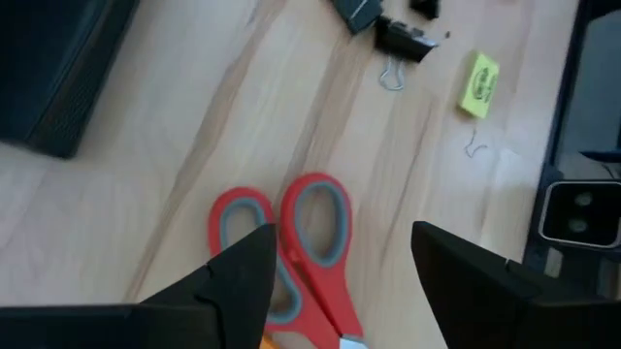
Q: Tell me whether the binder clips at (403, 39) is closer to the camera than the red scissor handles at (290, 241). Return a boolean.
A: False
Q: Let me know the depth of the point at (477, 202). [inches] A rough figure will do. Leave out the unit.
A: 9
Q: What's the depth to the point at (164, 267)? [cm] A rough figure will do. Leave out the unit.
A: 14
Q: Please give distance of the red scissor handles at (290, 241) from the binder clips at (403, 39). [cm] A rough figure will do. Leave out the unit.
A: 14
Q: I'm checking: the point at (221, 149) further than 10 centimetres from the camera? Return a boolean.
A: True
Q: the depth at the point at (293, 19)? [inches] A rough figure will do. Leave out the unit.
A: 7
